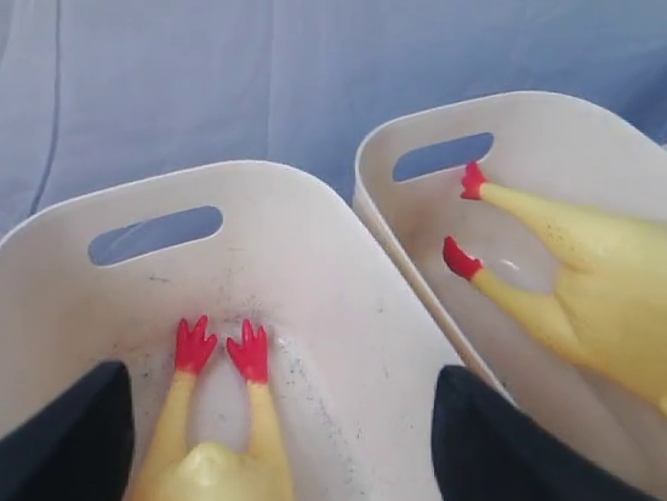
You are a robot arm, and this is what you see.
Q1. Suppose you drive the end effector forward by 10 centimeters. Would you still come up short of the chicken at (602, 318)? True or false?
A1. true

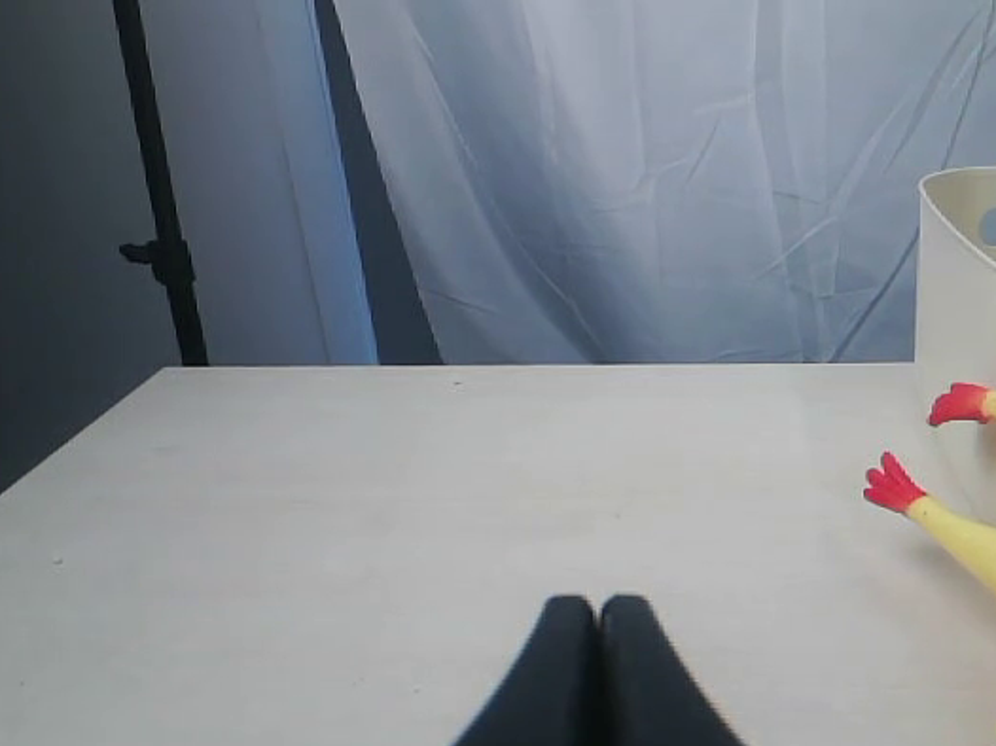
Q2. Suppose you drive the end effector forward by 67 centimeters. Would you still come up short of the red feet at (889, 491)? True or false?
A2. false

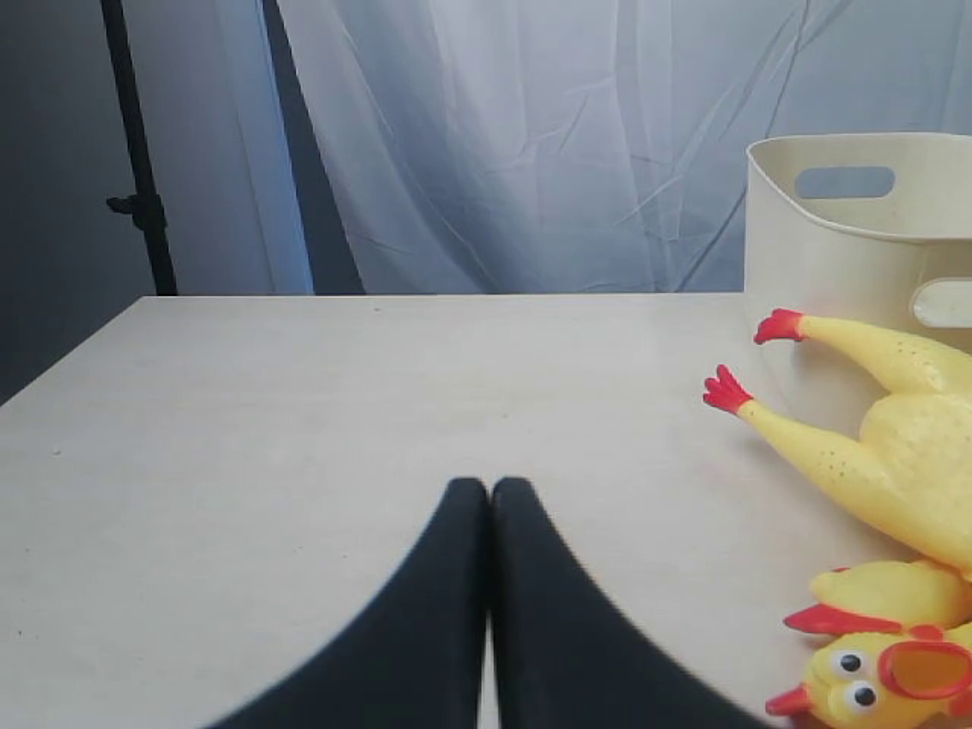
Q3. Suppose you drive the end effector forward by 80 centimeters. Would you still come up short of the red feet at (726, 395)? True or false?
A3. false

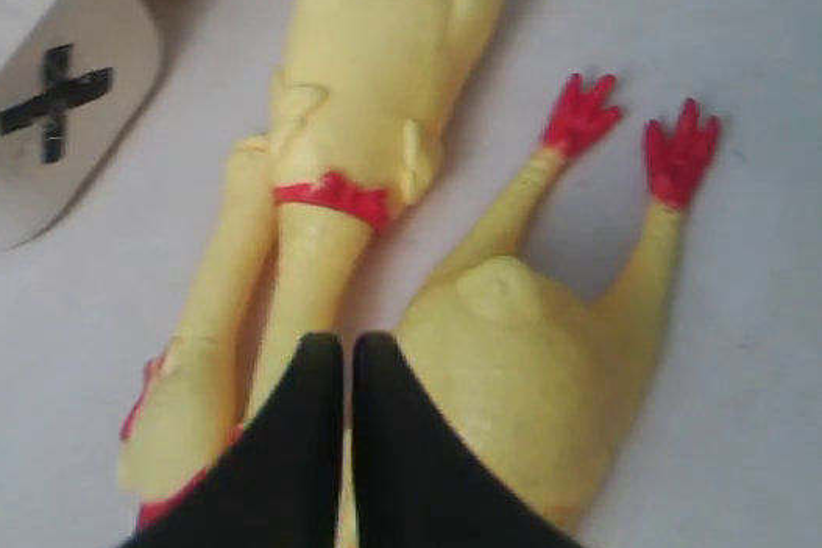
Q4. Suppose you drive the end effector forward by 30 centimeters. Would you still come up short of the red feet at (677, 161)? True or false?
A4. false

